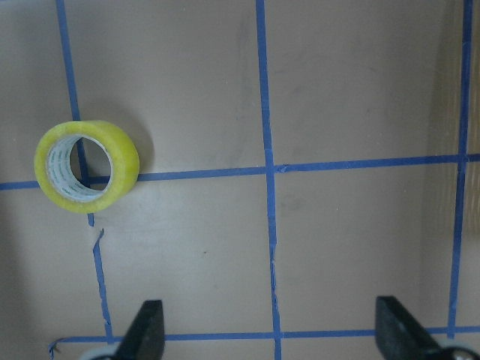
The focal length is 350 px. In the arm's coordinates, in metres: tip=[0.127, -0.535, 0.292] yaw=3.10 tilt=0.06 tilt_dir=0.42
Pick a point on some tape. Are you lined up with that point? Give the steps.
Tape: pixel (57, 180)
Where the gripper would land: (264, 195)
Error right in the picture: about -0.253 m
Error up in the picture: about 0.030 m
Picture right, in the arm's axes = (cos(yaw), sin(yaw)) = (cos(3.10), sin(3.10)) = (-0.999, 0.042)
Picture up, in the arm's axes = (-sin(yaw), cos(yaw)) = (-0.042, -0.999)
Move = error right * picture right + error up * picture up = -0.253 * (-0.999, 0.042) + 0.030 * (-0.042, -0.999) = (0.251, -0.041) m
New position = tip + move = (0.127, -0.535) + (0.251, -0.041) = (0.378, -0.576) m
Distance to move = sqrt(0.251^2 + (-0.041)^2) = 0.254 m
Lined up (within 0.02 m)? 0.254 >= 0.02, so no
